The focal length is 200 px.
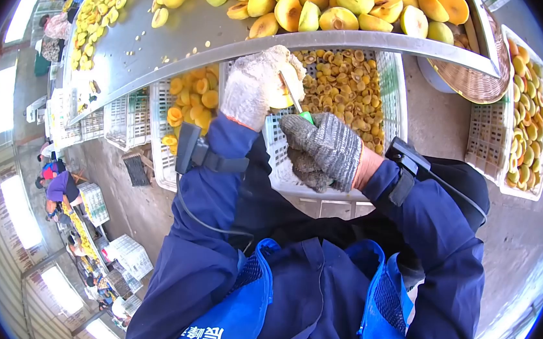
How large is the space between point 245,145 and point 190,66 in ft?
0.710

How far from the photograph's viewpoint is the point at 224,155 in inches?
10.25

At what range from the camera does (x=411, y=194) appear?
0.676 feet

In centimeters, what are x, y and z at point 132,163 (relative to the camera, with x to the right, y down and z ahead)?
(-80.7, -3.7, 95.2)

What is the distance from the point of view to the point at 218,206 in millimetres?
290

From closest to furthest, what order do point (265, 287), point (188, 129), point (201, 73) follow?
point (265, 287), point (188, 129), point (201, 73)

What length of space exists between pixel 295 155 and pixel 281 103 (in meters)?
0.071

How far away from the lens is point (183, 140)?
251 millimetres

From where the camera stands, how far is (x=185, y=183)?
0.288 meters

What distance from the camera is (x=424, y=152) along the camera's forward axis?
0.588 m

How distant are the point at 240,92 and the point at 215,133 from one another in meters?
0.067

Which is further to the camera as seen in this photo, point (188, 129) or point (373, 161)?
point (188, 129)

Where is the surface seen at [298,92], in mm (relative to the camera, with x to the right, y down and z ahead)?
(37, -103, 252)

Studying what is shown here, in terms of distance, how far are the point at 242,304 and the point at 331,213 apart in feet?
2.224

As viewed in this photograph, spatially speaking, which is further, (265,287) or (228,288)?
(228,288)

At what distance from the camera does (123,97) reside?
35.59 inches

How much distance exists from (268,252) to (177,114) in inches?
23.31

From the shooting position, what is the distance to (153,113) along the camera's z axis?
0.648 m

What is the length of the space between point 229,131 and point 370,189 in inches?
7.78

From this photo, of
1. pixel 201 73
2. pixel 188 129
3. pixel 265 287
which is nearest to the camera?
pixel 265 287

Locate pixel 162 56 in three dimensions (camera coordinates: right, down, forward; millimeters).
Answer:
(-287, -300, 405)

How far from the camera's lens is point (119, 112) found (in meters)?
0.915
